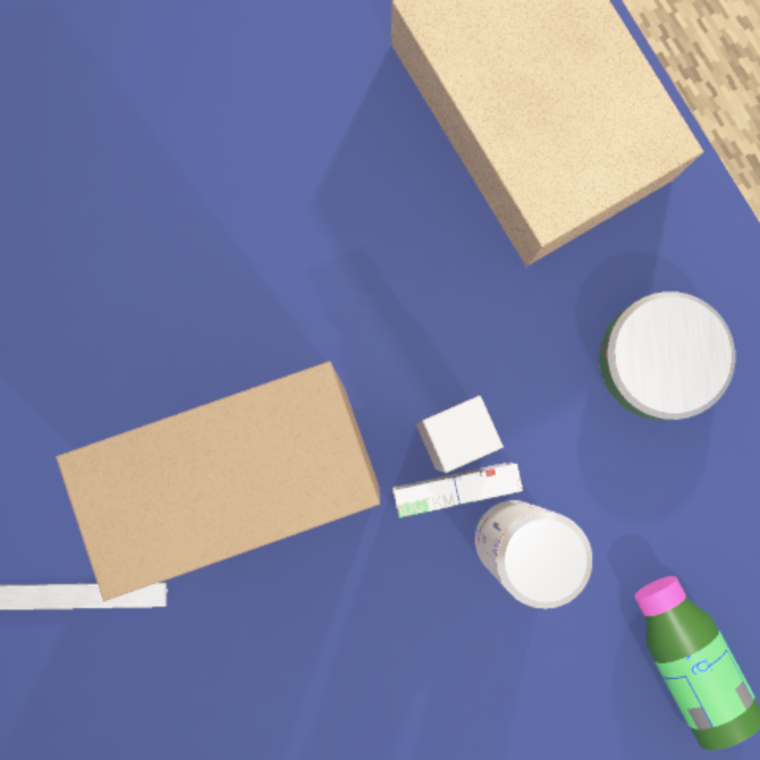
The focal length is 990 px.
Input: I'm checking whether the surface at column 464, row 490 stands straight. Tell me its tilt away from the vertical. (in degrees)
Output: about 90 degrees
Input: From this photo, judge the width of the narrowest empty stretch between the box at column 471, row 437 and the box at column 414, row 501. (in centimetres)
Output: about 0.6 cm
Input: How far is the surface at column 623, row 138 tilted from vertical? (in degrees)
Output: about 90 degrees
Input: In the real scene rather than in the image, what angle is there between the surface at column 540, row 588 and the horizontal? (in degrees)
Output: about 0 degrees
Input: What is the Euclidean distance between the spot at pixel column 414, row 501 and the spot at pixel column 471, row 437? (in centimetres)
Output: about 6.9 cm
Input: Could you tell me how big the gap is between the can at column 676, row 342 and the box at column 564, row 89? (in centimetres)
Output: about 6.0 cm
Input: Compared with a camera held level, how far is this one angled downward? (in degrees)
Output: about 86 degrees
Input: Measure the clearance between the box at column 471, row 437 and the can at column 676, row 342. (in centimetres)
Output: about 9.3 cm
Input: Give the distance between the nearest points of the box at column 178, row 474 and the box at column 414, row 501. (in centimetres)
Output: about 0.9 cm
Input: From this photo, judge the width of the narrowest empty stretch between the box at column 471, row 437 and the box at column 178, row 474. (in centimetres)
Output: about 3.8 cm
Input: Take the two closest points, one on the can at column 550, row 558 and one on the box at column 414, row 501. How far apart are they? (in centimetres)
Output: about 0.8 cm
